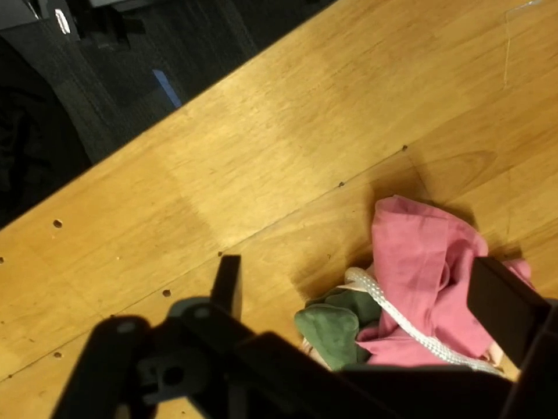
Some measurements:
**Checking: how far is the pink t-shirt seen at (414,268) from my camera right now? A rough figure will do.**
38 centimetres

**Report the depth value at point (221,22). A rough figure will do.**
129 centimetres

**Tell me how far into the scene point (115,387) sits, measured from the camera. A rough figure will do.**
9 centimetres

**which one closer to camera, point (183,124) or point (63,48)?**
Point (183,124)

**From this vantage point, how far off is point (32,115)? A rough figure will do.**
137 centimetres

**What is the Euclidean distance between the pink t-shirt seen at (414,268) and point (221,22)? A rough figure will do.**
114 centimetres

